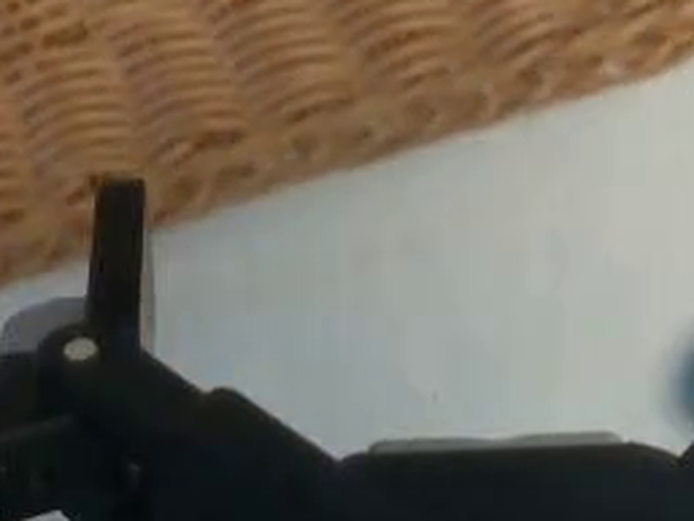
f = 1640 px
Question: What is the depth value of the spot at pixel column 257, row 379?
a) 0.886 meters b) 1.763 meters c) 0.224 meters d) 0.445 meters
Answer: d)

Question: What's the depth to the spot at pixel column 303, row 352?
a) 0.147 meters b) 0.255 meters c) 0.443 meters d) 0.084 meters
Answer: c)

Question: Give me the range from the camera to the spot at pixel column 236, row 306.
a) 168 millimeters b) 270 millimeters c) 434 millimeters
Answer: c)

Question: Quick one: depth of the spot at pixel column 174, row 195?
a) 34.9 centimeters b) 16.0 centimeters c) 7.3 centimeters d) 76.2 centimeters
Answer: a)

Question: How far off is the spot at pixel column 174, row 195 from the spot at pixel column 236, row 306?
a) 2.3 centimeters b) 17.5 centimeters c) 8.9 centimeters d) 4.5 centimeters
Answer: c)

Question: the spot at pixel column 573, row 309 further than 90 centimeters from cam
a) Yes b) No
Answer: b)

